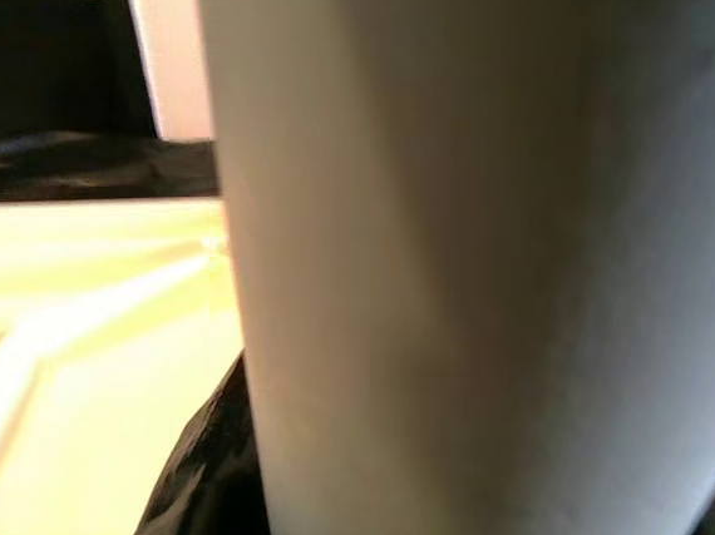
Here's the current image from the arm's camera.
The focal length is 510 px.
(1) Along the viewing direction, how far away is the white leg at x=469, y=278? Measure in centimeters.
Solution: About 5.0cm from the camera.
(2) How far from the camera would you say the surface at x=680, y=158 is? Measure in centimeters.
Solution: 4.5cm from the camera.
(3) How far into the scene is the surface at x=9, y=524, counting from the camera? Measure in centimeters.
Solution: About 19.5cm from the camera.
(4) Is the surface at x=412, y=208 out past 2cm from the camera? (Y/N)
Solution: Y
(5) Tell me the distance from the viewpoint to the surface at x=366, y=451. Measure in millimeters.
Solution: It's roughly 59mm from the lens.
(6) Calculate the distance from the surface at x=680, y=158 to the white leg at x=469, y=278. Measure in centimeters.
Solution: It comes to 2.2cm.
